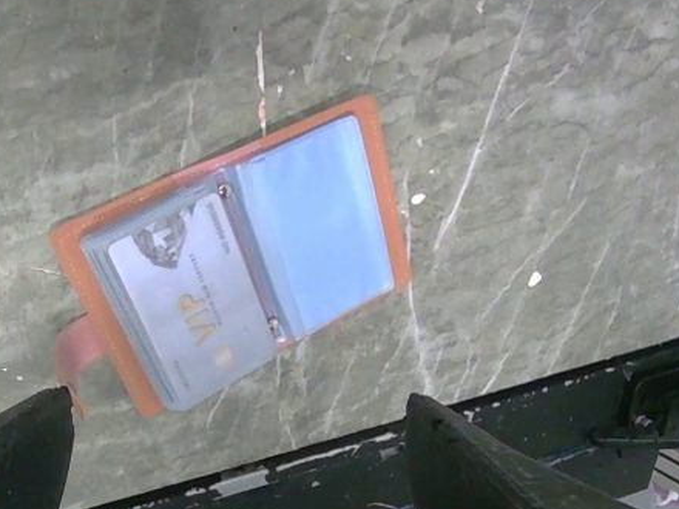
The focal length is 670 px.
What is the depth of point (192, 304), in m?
0.30
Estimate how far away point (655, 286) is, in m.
0.45
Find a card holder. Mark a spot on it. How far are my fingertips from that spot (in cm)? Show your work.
Where the fingertips would meet: pixel (236, 404), depth: about 14.9 cm
Card holder: pixel (230, 256), depth: about 30.2 cm
Forward = object depth - fingertip depth = 30.2 - 14.9 = 15.3 cm
Right of the fingertips: about -0.9 cm
Down from the fingertips: about -4.9 cm
Straight-line distance = sqrt(forward^2 + right^2 + down^2) = sqrt(15.3^2 + (-0.9)^2 + (-4.9)^2) = 16.1 cm
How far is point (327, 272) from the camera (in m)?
0.33
